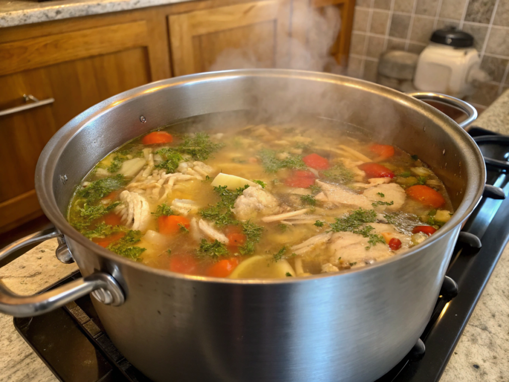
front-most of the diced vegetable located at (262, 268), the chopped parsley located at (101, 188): The diced vegetable
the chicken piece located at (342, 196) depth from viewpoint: 52 centimetres
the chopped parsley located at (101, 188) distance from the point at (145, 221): 7 centimetres
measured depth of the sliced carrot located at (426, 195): 51 centimetres
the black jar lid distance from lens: 102 centimetres
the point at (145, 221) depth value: 49 centimetres
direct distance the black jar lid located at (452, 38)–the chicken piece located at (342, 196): 64 centimetres
